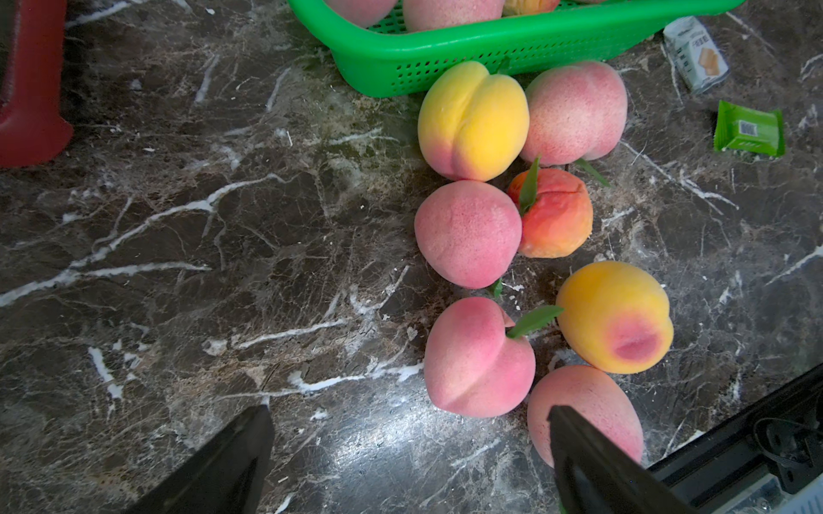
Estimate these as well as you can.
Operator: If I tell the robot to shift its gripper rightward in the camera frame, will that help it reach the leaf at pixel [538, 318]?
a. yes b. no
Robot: a. yes
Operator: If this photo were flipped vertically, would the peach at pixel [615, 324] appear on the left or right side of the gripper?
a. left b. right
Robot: b. right
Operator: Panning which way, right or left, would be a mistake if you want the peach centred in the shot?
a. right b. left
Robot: b. left
